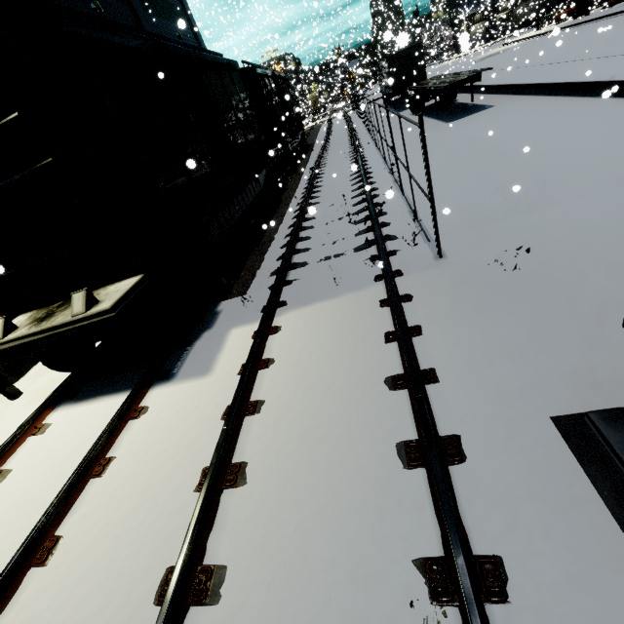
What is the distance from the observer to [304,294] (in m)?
5.62

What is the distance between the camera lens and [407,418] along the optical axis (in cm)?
299

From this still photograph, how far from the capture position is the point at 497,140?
1050 cm

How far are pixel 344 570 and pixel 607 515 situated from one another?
1739 millimetres

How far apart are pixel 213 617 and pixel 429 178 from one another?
512 centimetres

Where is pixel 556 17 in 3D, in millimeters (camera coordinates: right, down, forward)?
(29992, -36217, 38312)

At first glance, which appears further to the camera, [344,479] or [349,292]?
[349,292]

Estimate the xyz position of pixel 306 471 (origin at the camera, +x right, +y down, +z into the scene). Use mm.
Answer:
(-50, 1486, 2908)

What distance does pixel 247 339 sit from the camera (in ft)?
16.6

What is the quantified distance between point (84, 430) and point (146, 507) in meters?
2.26

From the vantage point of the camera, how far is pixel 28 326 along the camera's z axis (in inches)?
191

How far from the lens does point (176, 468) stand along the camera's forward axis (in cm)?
346

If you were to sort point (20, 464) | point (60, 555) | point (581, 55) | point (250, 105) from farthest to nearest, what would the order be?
point (581, 55) > point (250, 105) > point (20, 464) > point (60, 555)

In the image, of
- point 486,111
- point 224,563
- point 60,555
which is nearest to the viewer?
point 224,563

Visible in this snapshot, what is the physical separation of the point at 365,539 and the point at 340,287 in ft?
12.3

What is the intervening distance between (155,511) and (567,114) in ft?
48.5

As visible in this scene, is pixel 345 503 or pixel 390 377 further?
pixel 390 377

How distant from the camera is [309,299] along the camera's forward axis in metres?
5.42

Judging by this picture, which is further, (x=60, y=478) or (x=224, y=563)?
(x=60, y=478)

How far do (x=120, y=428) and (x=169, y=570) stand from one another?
2326mm

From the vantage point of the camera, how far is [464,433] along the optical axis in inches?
105

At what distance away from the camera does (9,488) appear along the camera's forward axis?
4.19 meters

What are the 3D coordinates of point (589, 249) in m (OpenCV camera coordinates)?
(3.54, -0.80, 3.98)
